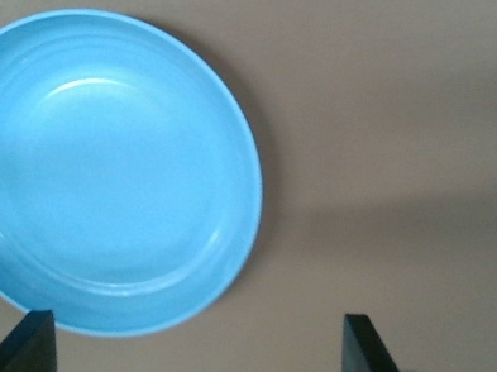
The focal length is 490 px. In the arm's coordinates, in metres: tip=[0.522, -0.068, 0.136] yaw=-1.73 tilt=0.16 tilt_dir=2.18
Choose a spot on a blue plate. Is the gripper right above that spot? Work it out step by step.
Blue plate: pixel (96, 171)
Spot straight below the gripper: (240, 201)
Offset right in the image: about -0.088 m
Offset up in the image: about 0.014 m
Image right, in the arm's axes = (cos(yaw), sin(yaw)) = (cos(-1.73), sin(-1.73)) = (-0.159, -0.987)
Image up, in the arm's axes = (-sin(yaw), cos(yaw)) = (0.987, -0.159)
Move = offset right * image right + offset up * image up = -0.088 * (-0.159, -0.987) + 0.014 * (0.987, -0.159) = (0.028, 0.085) m
Goal = tip + move = (0.522, -0.068) + (0.028, 0.085) = (0.550, 0.017) m
Length of the move = sqrt(0.028^2 + 0.085^2) = 0.089 m
Lined up (within 0.02 m)? 0.089 >= 0.02, so no
